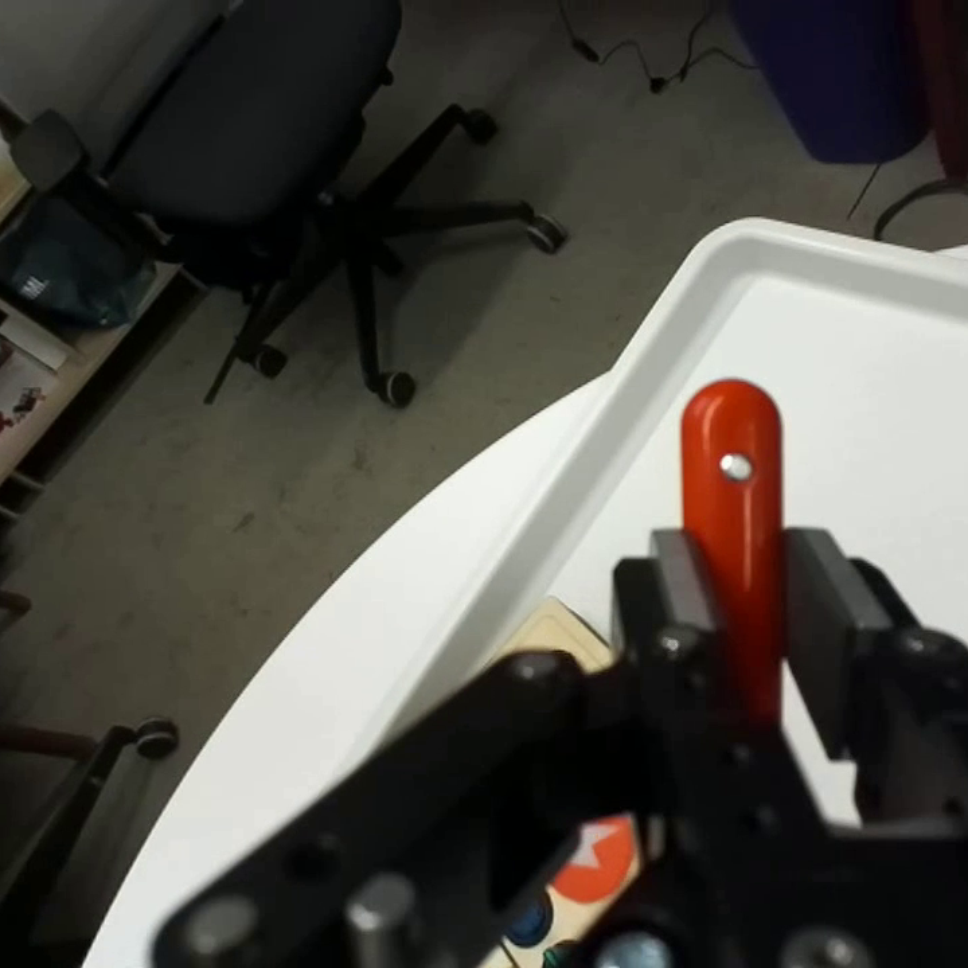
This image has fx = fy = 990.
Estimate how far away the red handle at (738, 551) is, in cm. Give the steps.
Physical size: about 1.3 cm
Edges: (699, 552), (781, 551)
Size in pixels = sqrt((781 - 699)^2 + (552 - 551)^2) = 82 px
Depth = focal length * physical size / size in pixels = 990 * 1.3 / 82 = 15.7 cm
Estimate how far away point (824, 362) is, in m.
0.480
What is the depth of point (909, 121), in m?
1.644
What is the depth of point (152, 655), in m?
2.039
